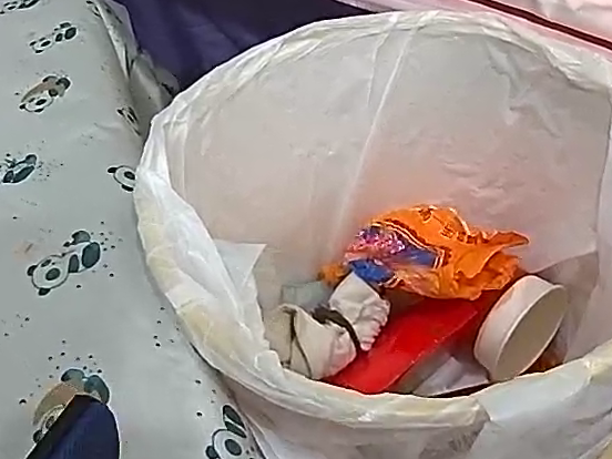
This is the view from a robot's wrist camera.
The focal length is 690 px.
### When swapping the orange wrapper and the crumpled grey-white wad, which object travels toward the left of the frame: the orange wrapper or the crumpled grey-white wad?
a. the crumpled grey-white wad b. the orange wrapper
b

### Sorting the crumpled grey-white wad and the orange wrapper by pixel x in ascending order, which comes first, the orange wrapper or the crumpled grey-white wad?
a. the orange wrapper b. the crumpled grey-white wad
b

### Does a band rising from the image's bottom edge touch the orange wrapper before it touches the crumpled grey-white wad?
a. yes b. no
b

